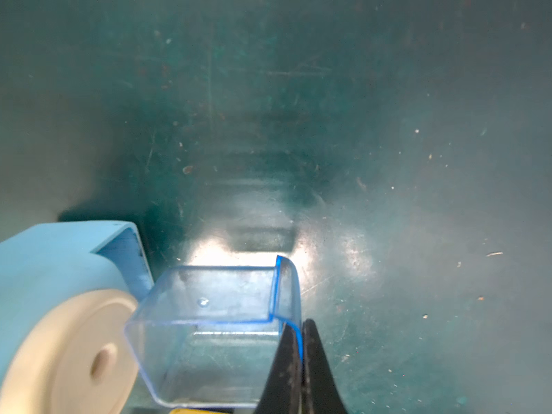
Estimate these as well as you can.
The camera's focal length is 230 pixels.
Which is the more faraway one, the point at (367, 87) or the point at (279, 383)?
the point at (367, 87)
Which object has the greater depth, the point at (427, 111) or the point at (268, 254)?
the point at (268, 254)
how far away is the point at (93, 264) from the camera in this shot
10.1 cm
